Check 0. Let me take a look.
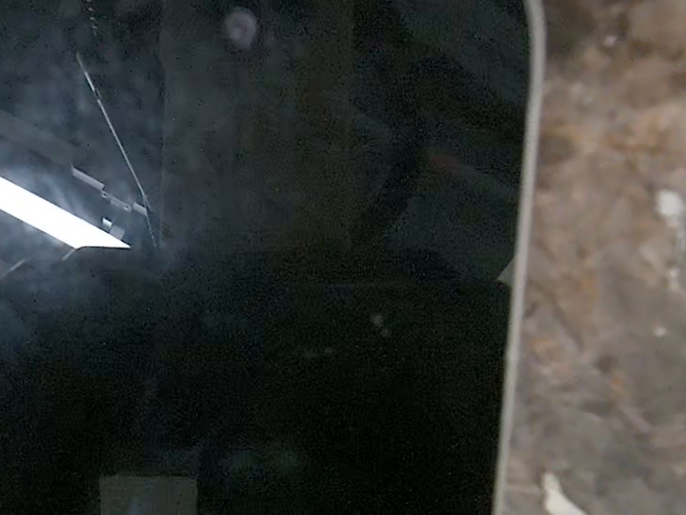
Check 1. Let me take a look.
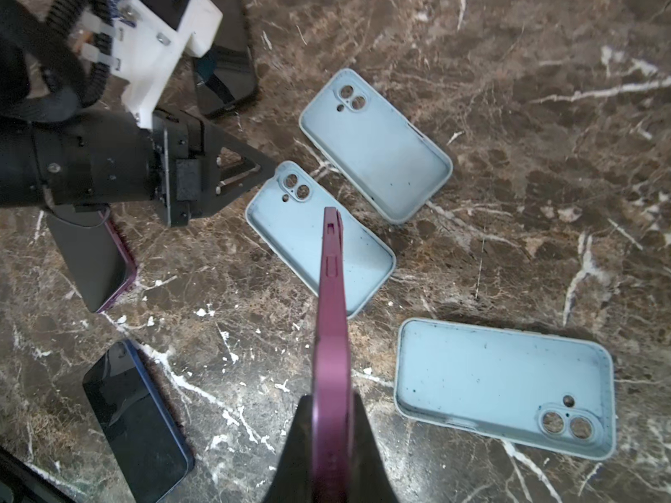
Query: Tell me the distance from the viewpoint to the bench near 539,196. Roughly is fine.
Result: 237 mm
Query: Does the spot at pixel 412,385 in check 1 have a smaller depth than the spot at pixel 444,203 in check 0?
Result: no
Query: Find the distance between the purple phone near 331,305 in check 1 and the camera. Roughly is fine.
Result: 86 mm
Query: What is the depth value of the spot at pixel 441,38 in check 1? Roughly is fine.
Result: 275 mm
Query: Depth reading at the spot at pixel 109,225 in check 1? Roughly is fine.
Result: 328 mm
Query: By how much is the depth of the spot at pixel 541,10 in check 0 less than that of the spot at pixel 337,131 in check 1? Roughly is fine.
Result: 208 mm
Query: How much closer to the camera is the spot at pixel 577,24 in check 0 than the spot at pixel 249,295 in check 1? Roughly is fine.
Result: 206 mm
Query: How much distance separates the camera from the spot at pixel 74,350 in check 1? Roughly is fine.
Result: 321 mm
